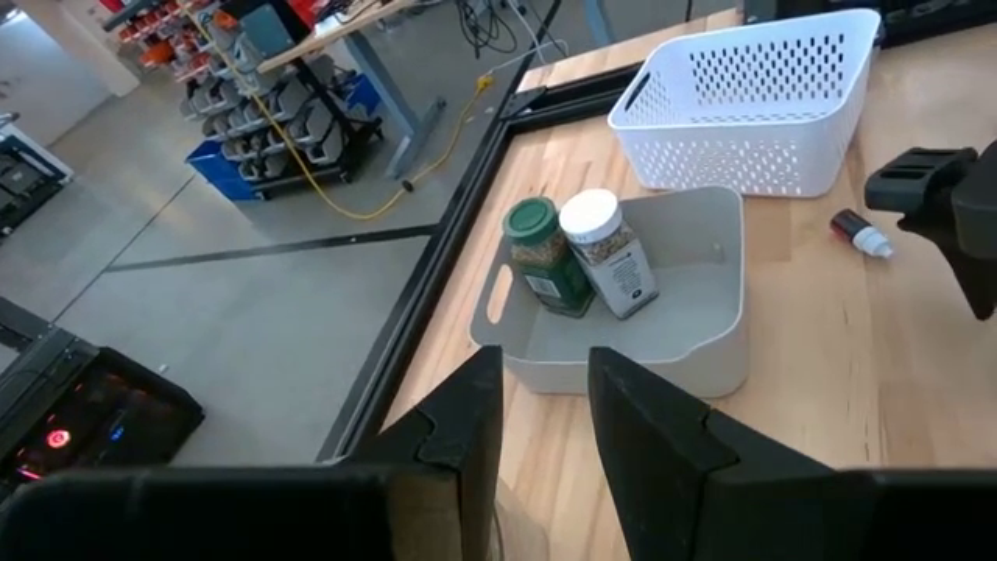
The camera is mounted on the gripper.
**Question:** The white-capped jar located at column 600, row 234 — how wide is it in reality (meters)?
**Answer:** 0.045 meters.

